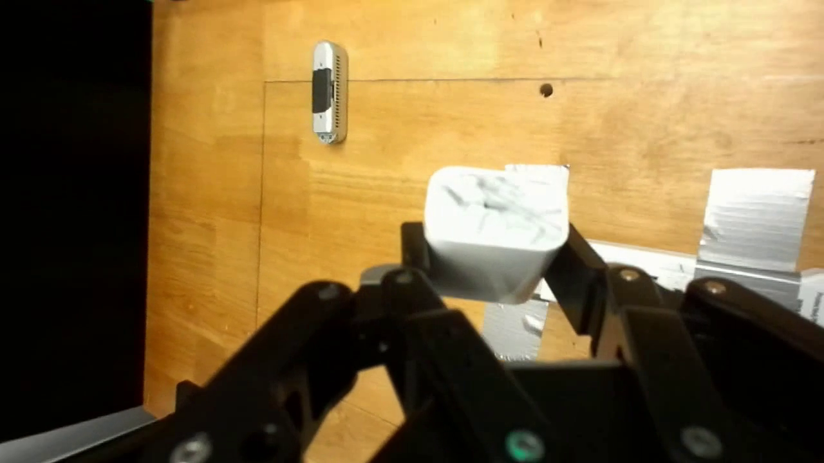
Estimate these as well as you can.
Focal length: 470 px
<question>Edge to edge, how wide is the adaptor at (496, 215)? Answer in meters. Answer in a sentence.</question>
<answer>In reality, the adaptor at (496, 215) is 0.043 meters wide.</answer>
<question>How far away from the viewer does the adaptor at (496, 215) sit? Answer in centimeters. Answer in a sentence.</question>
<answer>The distance between the lens and the adaptor at (496, 215) is 14.6 centimeters.</answer>
